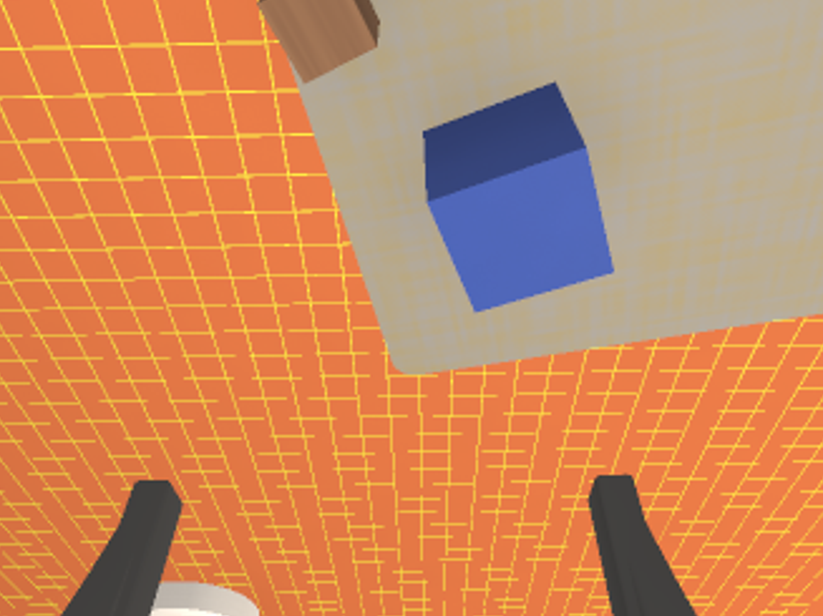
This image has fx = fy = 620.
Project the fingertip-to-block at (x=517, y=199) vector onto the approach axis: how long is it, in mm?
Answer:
81
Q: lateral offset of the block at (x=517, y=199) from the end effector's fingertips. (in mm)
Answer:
33 to the right
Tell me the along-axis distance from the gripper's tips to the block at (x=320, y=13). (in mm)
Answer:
102
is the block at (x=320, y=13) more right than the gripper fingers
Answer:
No
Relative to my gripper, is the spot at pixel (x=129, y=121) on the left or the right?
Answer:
left
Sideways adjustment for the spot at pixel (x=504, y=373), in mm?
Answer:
46 to the right
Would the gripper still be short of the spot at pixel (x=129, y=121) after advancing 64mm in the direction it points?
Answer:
Yes
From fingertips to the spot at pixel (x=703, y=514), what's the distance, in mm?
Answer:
306
